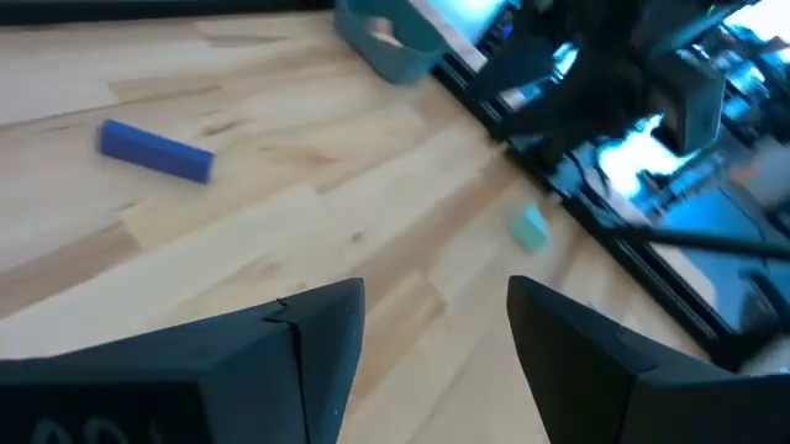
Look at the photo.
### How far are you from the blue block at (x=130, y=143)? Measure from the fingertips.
Roughly 28.5 centimetres.

